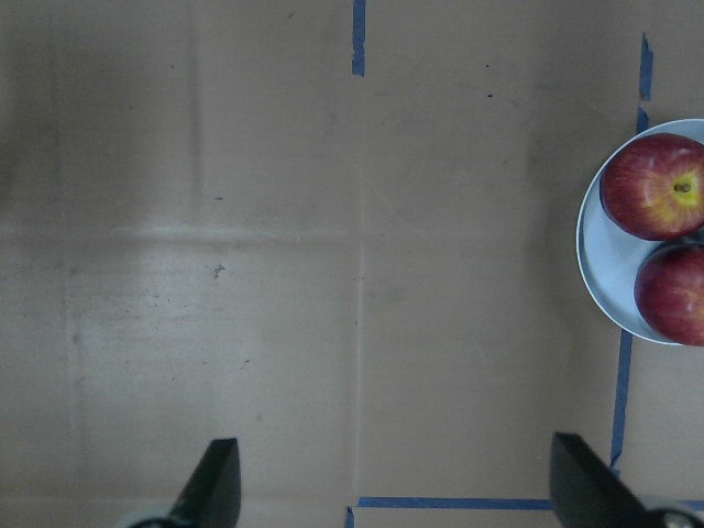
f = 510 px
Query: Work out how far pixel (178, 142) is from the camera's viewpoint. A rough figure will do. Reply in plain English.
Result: Approximately 0.42 m.
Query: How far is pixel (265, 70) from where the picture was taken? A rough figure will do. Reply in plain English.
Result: Estimated at 0.41 m.
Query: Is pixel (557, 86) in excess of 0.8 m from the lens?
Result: No.
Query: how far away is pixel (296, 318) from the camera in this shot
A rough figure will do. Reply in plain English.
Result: It's about 0.44 m away.
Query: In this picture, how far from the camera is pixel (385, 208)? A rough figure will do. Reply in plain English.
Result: The depth is 0.42 m.
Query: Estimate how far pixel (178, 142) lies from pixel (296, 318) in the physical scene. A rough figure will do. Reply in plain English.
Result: About 0.17 m.
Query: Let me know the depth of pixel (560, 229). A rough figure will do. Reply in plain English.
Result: Its depth is about 0.43 m.
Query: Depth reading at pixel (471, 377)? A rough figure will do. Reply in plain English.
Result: It's 0.44 m away.
